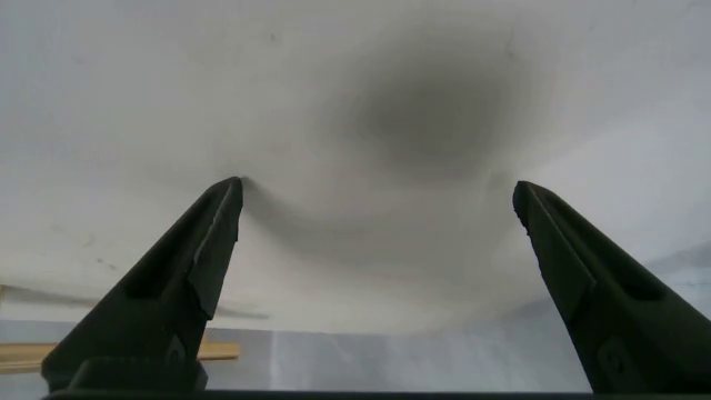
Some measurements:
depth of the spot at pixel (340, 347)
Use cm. It's about 83.7 centimetres away.
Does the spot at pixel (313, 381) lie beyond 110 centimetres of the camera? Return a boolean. False
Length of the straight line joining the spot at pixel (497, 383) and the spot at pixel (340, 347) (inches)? I get 13.6 inches.
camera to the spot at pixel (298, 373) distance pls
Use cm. About 87.9 centimetres from the camera.
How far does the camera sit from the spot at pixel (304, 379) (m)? About 0.863 metres.
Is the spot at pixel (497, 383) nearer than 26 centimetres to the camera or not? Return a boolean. False
